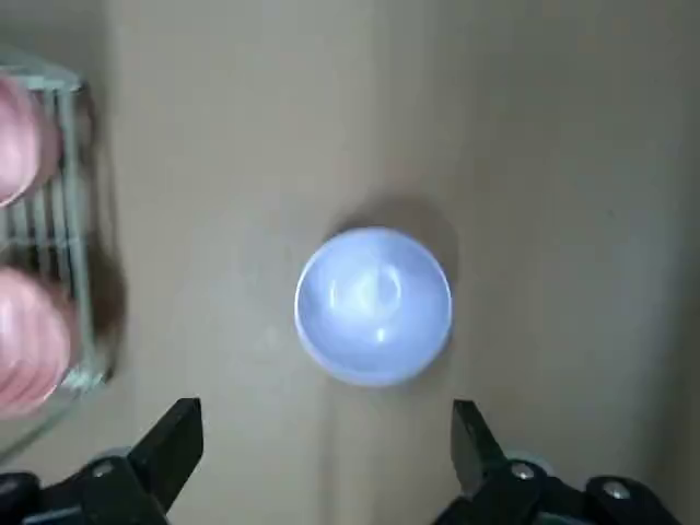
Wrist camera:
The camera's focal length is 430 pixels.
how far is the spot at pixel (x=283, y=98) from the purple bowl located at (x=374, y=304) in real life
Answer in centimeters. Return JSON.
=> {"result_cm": 21.4}
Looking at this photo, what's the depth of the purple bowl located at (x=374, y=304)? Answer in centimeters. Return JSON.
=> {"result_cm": 41.7}
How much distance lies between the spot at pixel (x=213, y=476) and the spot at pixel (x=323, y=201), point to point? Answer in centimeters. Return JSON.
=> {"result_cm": 33.2}
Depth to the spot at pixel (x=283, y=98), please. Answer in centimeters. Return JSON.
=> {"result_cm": 39.8}
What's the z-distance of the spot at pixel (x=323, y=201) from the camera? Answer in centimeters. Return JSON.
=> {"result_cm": 41.4}
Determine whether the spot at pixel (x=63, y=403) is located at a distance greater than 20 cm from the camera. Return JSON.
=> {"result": true}
